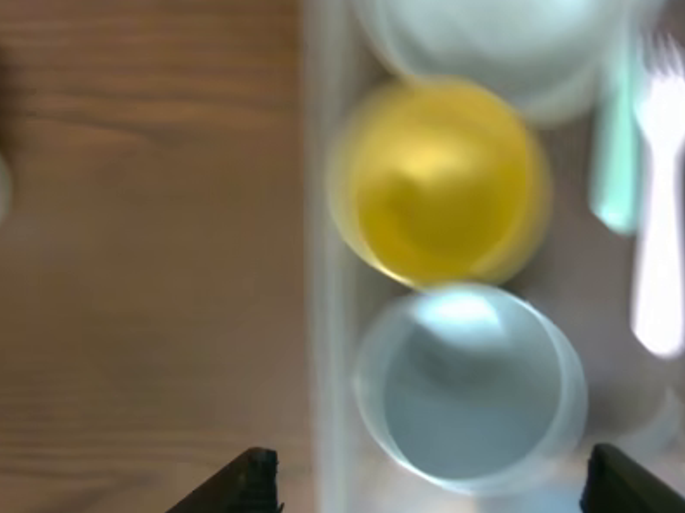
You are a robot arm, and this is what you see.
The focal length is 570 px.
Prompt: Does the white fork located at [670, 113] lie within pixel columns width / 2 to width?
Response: yes

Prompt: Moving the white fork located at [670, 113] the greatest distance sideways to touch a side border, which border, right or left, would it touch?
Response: left

